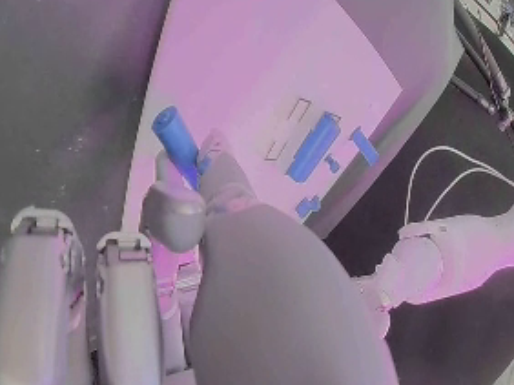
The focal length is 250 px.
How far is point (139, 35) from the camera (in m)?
0.10
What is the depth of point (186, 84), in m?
0.13
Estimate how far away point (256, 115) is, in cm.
18.4
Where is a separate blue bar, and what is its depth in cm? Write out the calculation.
Pixel: (325, 130)
Edge pixels: (292, 178), (335, 119)
Size in pixels = sqrt((335 - 292)^2 + (178 - 119)^2) = 73 px
True size: about 6.2 cm
Depth = focal length * true size / size in pixels = 250 * 6.2 / 73 = 21.2 cm
